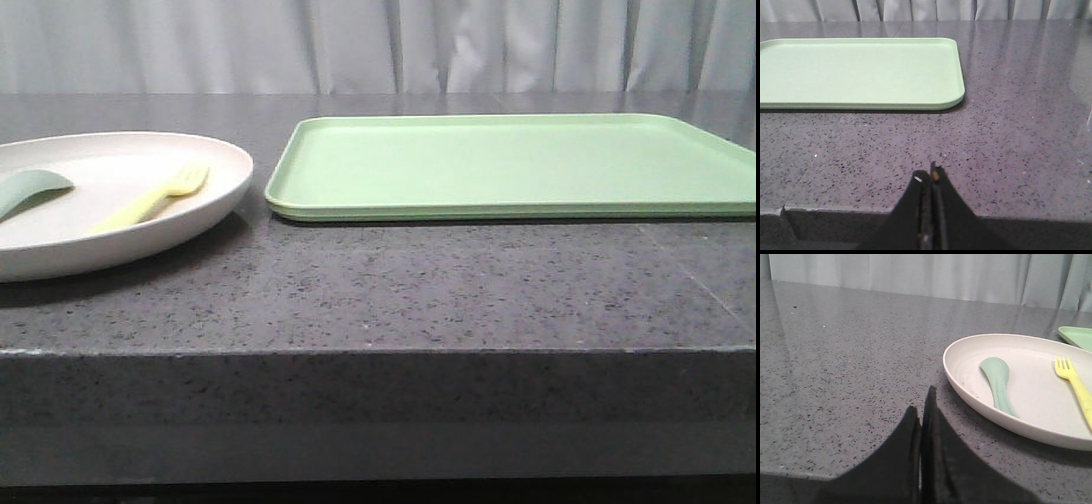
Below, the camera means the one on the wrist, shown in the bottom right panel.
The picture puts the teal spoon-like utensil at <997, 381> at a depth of 295mm.
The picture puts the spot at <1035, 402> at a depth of 278mm.
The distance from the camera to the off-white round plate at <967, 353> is 352mm.
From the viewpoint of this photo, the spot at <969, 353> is 355mm away.
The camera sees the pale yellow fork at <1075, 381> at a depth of 307mm.
